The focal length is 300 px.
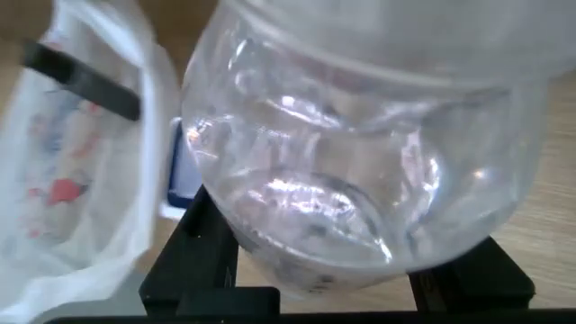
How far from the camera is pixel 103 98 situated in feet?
1.083

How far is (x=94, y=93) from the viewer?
1.061 ft

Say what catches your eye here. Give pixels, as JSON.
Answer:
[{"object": "bottle", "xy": [360, 162]}, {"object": "bag", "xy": [72, 179]}]

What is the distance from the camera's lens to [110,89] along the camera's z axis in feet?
1.092
